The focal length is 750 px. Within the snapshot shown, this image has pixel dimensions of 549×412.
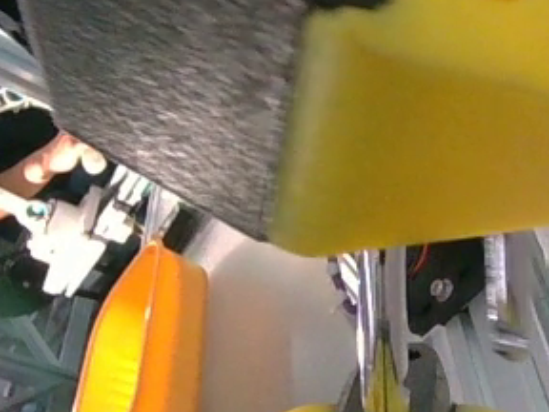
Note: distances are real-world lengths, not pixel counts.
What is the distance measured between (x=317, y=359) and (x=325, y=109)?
0.503m

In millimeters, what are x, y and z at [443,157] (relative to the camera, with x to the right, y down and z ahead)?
(12, -4, 54)

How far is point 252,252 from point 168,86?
671 mm

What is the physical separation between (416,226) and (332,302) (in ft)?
1.622

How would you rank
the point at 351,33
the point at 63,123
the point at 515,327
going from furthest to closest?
the point at 515,327, the point at 63,123, the point at 351,33

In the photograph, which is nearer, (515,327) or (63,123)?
(63,123)

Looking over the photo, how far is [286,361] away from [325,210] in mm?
532

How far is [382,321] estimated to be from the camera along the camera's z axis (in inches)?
3.06

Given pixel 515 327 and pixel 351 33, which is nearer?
pixel 351 33

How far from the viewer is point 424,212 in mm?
61

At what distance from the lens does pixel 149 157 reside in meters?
0.076

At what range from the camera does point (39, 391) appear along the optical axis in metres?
3.442

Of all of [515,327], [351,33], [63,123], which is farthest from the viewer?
[515,327]

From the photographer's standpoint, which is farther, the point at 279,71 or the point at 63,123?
the point at 63,123

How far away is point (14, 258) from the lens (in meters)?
1.588

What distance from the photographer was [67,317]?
11.814 feet

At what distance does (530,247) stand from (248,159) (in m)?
0.349

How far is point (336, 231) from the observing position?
0.064 metres

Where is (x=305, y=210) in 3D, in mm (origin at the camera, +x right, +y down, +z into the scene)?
(3, 0, 62)

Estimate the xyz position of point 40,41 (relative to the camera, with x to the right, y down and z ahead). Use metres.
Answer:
(-0.022, -0.016, 0.074)

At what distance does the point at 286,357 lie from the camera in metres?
0.583

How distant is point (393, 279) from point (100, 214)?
1.328m

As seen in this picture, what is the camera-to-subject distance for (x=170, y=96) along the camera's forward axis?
0.063m
